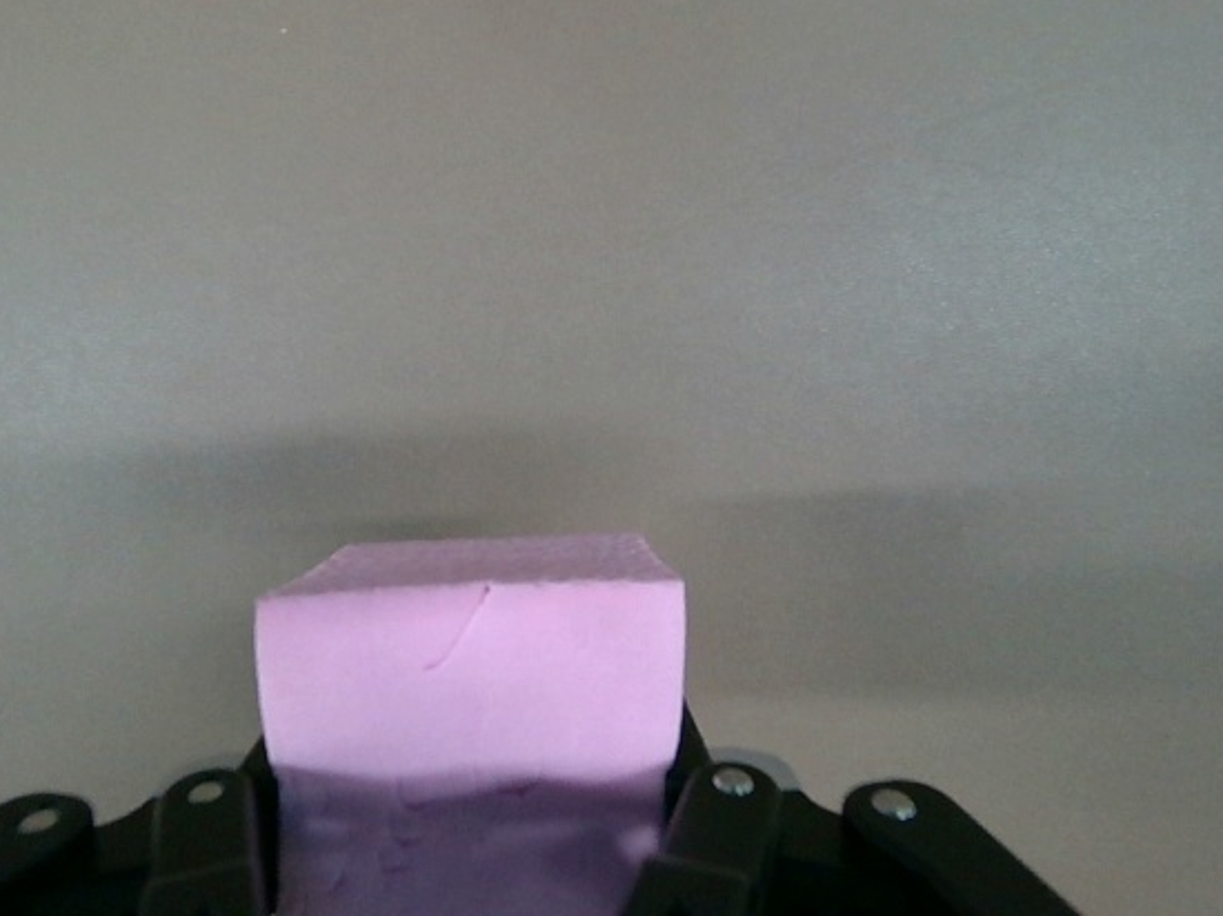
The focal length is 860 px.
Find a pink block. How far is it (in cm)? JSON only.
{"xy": [470, 699], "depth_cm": 11.6}
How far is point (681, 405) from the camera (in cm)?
28.9
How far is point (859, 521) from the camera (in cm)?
28.2
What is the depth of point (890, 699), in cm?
28.1
